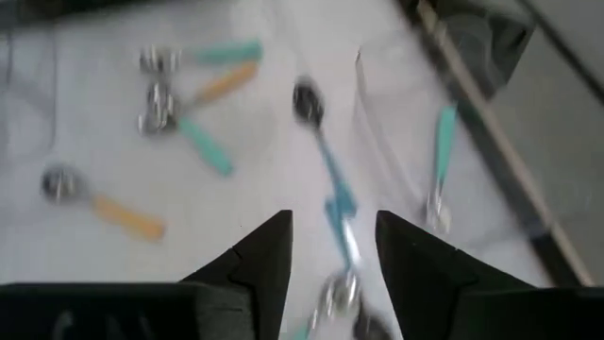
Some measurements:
how far do I still have to push forward to be even with the orange handle located at [139, 223]
A) 172 millimetres B) 343 millimetres C) 122 millimetres D) 243 millimetres
D
Suppose you drive the end effector forward by 610 millimetres. Would you still come up short of the spoon located at [66, 190]?
A) No B) Yes
A
Compute the lateral displacement of the spoon located at [66, 190] from the center of the fingertips.
A) 335 millimetres left B) 335 millimetres right
A
left/right distance from the fingertips to the orange handle located at [139, 223]
A) 223 millimetres right B) 223 millimetres left
B
